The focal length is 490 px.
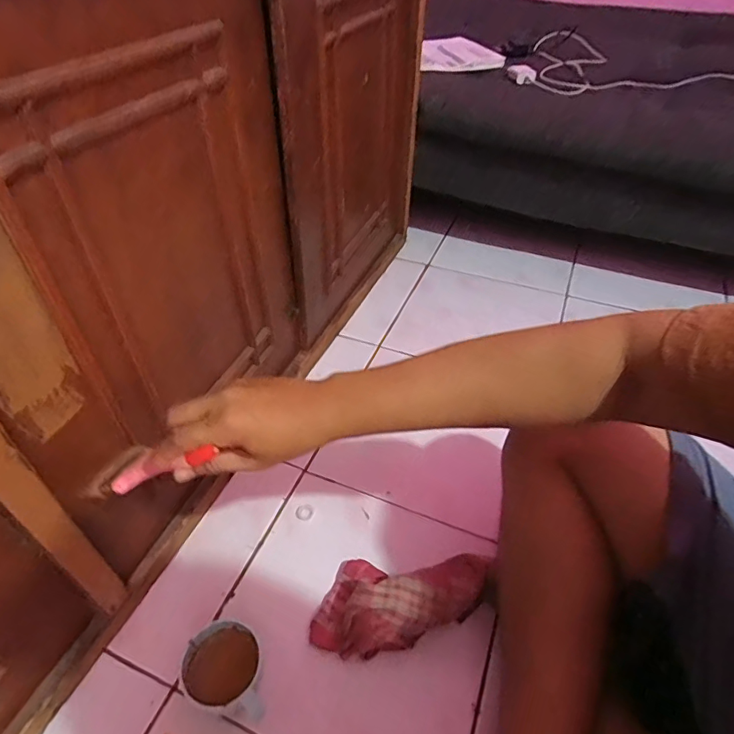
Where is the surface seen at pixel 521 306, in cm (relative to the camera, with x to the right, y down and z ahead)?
(31.1, -12.3, 101.0)

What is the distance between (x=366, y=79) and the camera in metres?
0.793

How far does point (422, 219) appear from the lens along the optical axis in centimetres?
116.2

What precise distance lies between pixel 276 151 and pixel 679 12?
153.1 cm

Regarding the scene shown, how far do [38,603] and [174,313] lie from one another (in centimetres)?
30.4

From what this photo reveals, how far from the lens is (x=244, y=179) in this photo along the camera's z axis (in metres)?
0.573

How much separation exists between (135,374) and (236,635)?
0.288 m

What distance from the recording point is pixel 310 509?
662 millimetres

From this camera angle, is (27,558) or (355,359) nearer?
(27,558)

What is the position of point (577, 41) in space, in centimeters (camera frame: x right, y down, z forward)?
(47.8, -74.3, 113.9)

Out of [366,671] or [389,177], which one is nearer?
[366,671]

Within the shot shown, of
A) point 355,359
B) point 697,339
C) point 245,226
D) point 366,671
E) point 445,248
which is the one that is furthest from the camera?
point 445,248

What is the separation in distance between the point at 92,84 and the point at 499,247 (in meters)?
0.954

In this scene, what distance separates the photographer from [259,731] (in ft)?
1.618

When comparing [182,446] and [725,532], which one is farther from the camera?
[725,532]

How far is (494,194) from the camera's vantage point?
1.020m

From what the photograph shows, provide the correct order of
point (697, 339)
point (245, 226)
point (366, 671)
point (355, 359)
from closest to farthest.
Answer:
point (697, 339) → point (366, 671) → point (245, 226) → point (355, 359)

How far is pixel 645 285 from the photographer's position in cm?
106.2

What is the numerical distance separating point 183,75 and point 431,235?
814 mm

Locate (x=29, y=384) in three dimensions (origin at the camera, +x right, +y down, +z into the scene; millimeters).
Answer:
(-268, 14, 384)

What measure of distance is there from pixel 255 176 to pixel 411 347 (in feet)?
1.366

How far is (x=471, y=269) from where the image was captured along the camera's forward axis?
3.608 feet

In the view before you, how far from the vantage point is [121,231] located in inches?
17.04
